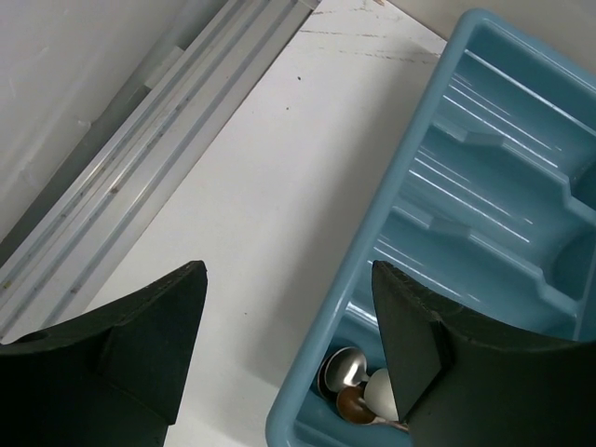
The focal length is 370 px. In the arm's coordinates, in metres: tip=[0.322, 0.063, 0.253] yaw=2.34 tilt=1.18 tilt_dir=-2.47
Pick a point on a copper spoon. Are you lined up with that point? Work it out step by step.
Copper spoon: at (352, 409)
Going straight down, the gripper lands at: (244, 308)
Gap right in the image ≈ 0.102 m
Gap up in the image ≈ -0.096 m
Image right, in the arm's axes = (cos(yaw), sin(yaw)) = (cos(2.34), sin(2.34)) = (-0.696, 0.718)
Image up, in the arm's axes = (-sin(yaw), cos(yaw)) = (-0.718, -0.696)
Move = gap right * image right + gap up * image up = 0.102 * (-0.696, 0.718) + (-0.096) * (-0.718, -0.696) = (-0.002, 0.140) m
Goal = tip + move = (0.322, 0.063) + (-0.002, 0.140) = (0.320, 0.203) m
Distance to move = sqrt((-0.002)^2 + 0.140^2) = 0.140 m
Lined up (within 0.02 m)? 0.140 >= 0.02, so no
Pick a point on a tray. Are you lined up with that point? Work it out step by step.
Tray: at (482, 209)
Going straight down, the gripper lands at: (244, 308)
Gap right in the image ≈ 0.287 m
Gap up in the image ≈ 0.120 m
Image right, in the arm's axes = (cos(yaw), sin(yaw)) = (cos(2.34), sin(2.34)) = (-0.696, 0.718)
Image up, in the arm's axes = (-sin(yaw), cos(yaw)) = (-0.718, -0.696)
Move = gap right * image right + gap up * image up = 0.287 * (-0.696, 0.718) + 0.120 * (-0.718, -0.696) = (-0.286, 0.123) m
Goal = tip + move = (0.322, 0.063) + (-0.286, 0.123) = (0.036, 0.186) m
Distance to move = sqrt((-0.286)^2 + 0.123^2) = 0.311 m
Lined up (within 0.02 m)? 0.311 >= 0.02, so no
